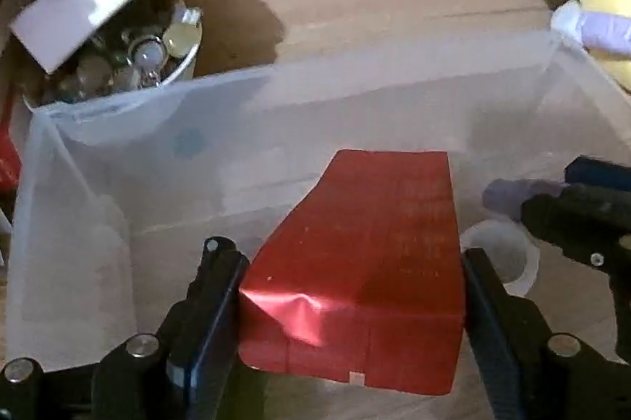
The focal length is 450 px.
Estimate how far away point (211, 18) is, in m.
0.28
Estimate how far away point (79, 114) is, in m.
0.15
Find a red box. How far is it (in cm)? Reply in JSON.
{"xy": [352, 288], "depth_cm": 9.8}
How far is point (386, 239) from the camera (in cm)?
12.1
